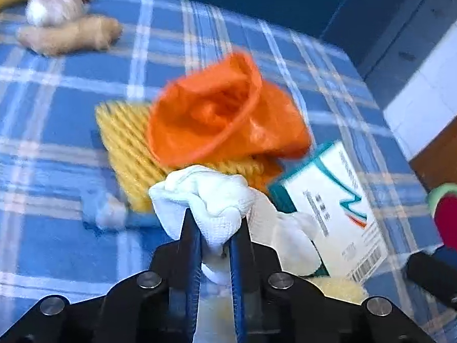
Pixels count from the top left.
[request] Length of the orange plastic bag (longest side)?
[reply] Approximately 0.083 metres.
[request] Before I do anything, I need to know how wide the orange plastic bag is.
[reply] 0.055 metres wide.
